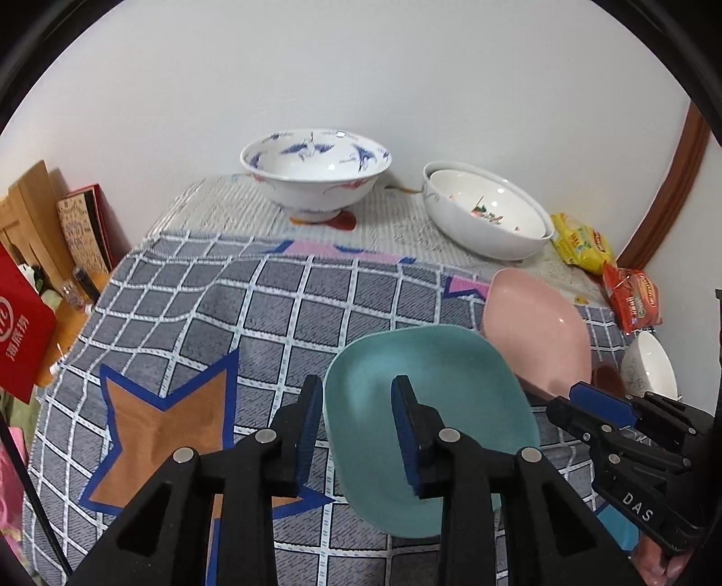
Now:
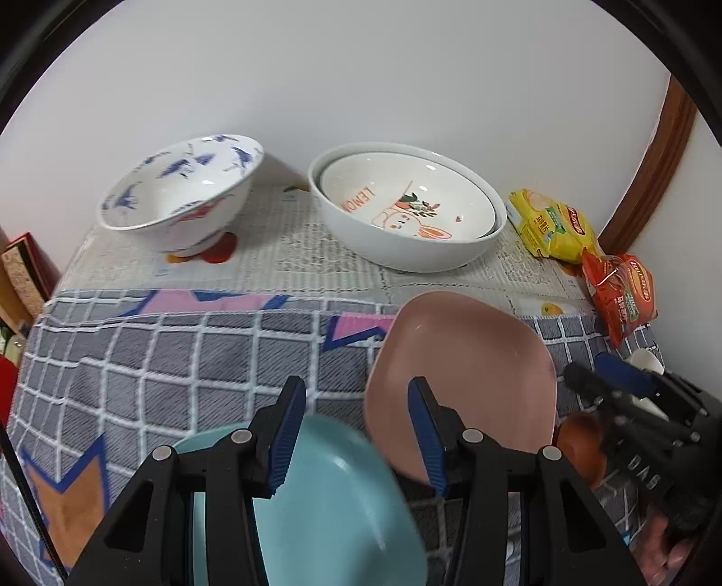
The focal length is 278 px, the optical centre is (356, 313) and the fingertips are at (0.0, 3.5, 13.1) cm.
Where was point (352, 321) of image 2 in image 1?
[460, 281]
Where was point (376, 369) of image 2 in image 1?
[485, 316]
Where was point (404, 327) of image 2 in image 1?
[496, 289]
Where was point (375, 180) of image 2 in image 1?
[462, 191]
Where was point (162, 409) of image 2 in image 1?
[315, 327]
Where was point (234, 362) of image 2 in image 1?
[383, 296]
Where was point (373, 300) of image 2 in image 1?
[471, 271]
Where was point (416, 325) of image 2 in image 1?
[503, 290]
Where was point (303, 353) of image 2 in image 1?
[431, 297]
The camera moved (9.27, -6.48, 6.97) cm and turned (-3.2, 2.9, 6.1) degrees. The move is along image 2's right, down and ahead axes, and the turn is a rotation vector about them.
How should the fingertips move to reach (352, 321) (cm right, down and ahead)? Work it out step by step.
In image 1: (460, 281)
Lens distortion: too large to triangulate
Estimated depth: about 20.7 cm
Right of the camera = (x - centre x) * depth / focal length = (352 - 356) * 20.7 / 278 = -0.3 cm
Down from the camera = (y - centre y) * depth / focal length = (321 - 313) * 20.7 / 278 = 0.6 cm
Offset = (right, down, depth) - fingertips = (-0.3, 0.6, 20.7) - (0.0, 3.5, 13.1) = (-0.3, -2.9, 7.6) cm
Between the fingers? no
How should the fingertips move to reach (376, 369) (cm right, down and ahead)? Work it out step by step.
In image 1: (485, 316)
Lens distortion: too large to triangulate
Estimated depth: about 16.8 cm
Right of the camera = (x - centre x) * depth / focal length = (376 - 356) * 16.8 / 278 = 1.2 cm
Down from the camera = (y - centre y) * depth / focal length = (369 - 313) * 16.8 / 278 = 3.4 cm
Offset = (right, down, depth) - fingertips = (1.2, 3.4, 16.8) - (0.0, 3.5, 13.1) = (1.2, -0.1, 3.7) cm
Between the fingers? no
